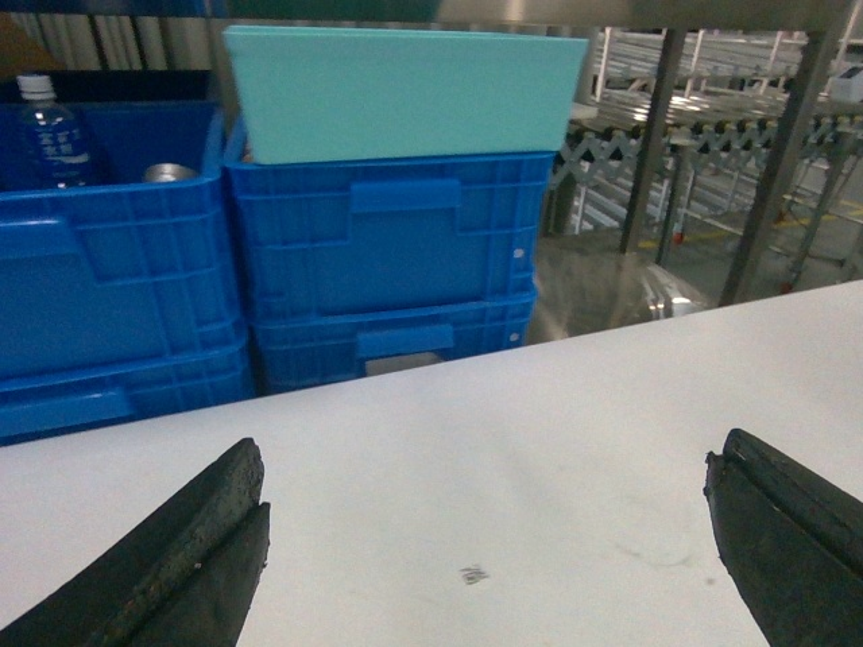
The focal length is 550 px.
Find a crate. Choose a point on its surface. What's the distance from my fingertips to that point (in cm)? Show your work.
Where the fingertips would meet: at (491, 458), depth ≈ 10.0 cm
Crate: at (379, 235), depth ≈ 53.5 cm
Forward = object depth − fingertip depth = 53.5 − 10.0 = 43.5 cm
Right of the fingertips ≈ -7.1 cm
Down from the fingertips ≈ -12.1 cm
Total distance = √(forward² + right² + down²) = √(43.5² + (-7.1)² + (-12.1)²) = 45.7 cm
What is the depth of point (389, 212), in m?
0.53
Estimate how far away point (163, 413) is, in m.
0.52
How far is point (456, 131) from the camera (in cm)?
50.0
